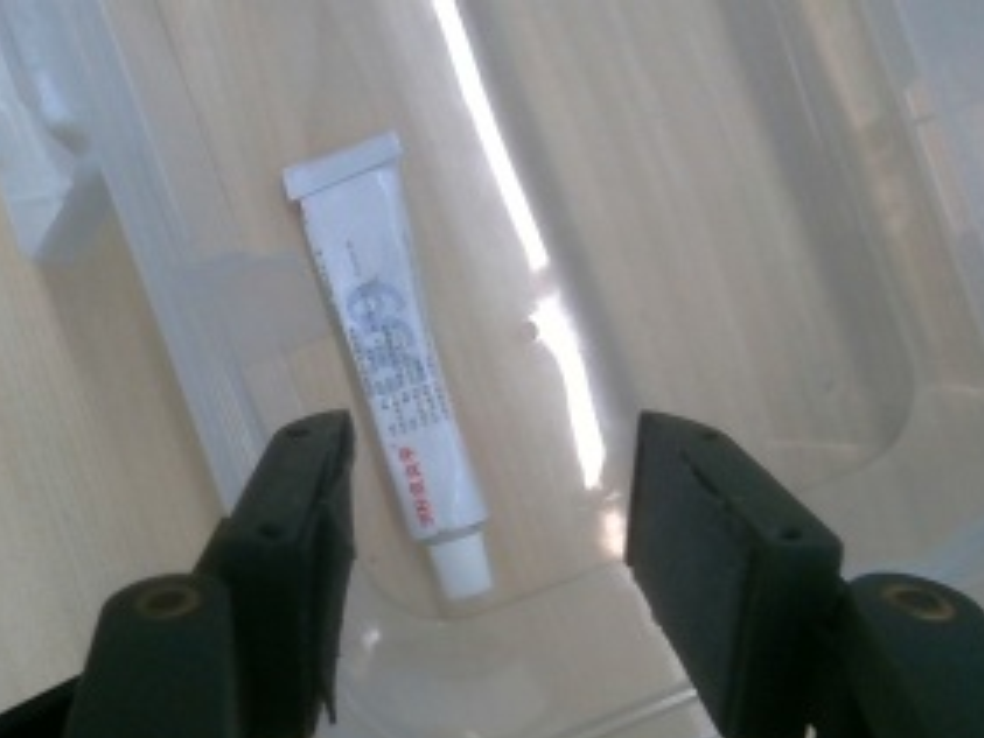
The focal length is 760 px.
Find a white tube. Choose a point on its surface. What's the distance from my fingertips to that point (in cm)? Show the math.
Where the fingertips would meet: pixel (482, 463), depth ≈ 11.2 cm
White tube: pixel (344, 187), depth ≈ 21.4 cm
Ahead = object depth − fingertip depth = 21.4 − 11.2 = 10.2 cm
Right of the fingertips ≈ -3.1 cm
Down from the fingertips ≈ -7.2 cm
Distance = √(ahead² + right² + down²) = √(10.2² + (-3.1)² + (-7.2)²) = 12.9 cm
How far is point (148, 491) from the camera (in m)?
0.218
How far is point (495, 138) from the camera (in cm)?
22.3
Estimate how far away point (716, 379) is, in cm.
22.5
